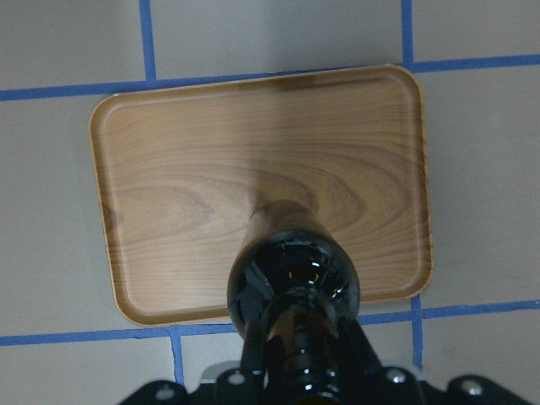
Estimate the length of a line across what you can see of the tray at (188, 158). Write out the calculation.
Actual size ≈ 31.4 cm
Edge pixels: (102, 212), (425, 178)
Size in pixels = √((425 - 102)² + (212 - 178)²) = 325 px
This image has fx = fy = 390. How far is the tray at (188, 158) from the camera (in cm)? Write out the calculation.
Depth = focal length · actual size / size in pixels = 390 · 31.4 / 325 = 37.7 cm
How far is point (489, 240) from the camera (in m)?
0.388
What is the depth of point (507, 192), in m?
0.383
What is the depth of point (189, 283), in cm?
38.7
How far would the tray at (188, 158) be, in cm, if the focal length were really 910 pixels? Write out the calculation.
Depth = focal length · actual size / size in pixels = 910 · 31.4 / 325 = 87.9 cm
